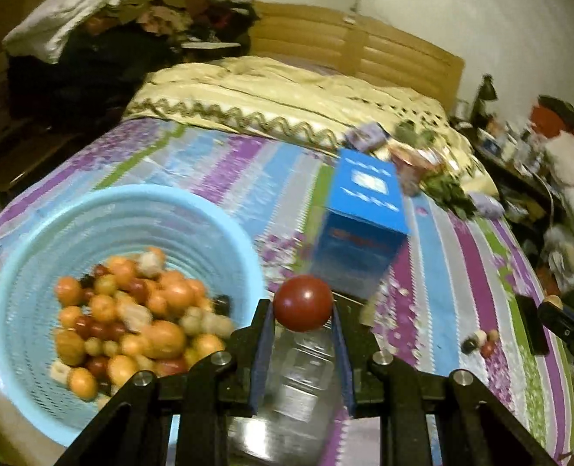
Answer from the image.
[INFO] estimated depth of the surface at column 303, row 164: 69 cm
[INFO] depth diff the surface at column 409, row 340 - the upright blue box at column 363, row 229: 11 cm
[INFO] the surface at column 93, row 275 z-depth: 31 cm
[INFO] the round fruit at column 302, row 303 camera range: 11 cm
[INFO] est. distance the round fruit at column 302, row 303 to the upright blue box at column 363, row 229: 15 cm
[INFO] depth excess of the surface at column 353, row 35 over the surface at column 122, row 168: 78 cm
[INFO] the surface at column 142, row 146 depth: 64 cm
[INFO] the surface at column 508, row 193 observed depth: 108 cm
